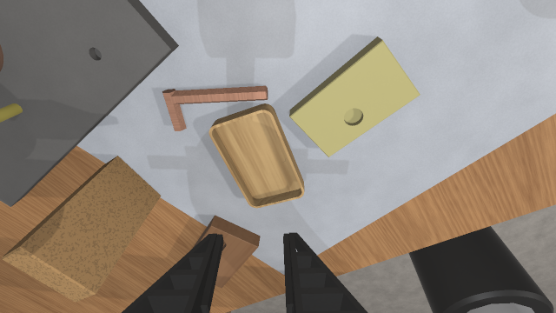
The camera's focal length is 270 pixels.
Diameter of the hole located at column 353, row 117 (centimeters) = 1.1 centimeters
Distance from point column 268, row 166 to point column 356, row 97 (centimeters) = 7.4 centimeters
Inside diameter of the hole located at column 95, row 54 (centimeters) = 0.7 centimeters
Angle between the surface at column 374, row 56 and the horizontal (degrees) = 0°
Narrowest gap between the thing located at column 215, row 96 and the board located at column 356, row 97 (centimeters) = 1.5 centimeters
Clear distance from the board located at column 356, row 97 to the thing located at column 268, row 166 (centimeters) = 0.9 centimeters
